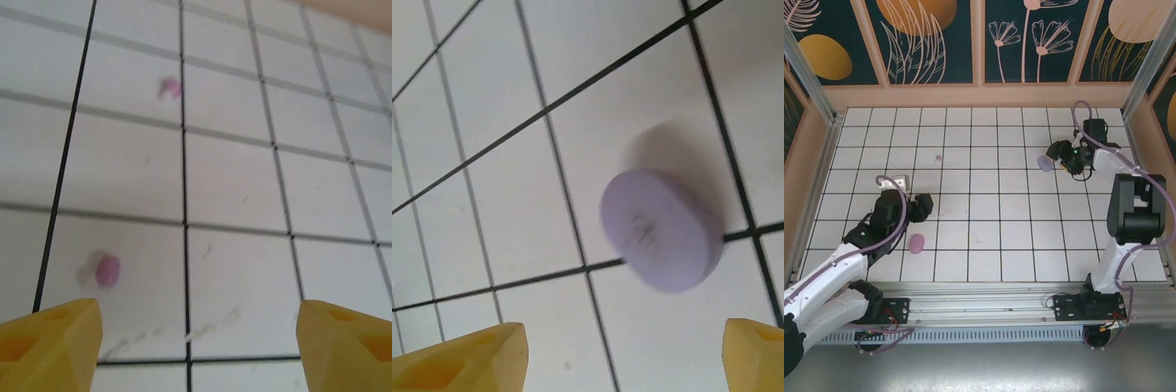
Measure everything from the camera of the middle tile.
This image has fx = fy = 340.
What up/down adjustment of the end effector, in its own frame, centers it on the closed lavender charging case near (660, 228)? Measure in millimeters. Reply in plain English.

Looks like 3 mm up.

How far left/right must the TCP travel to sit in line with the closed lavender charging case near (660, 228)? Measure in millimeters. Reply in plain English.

Just about 16 mm to the right.

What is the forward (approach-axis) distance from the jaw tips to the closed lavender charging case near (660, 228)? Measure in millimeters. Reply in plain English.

56 mm forward.

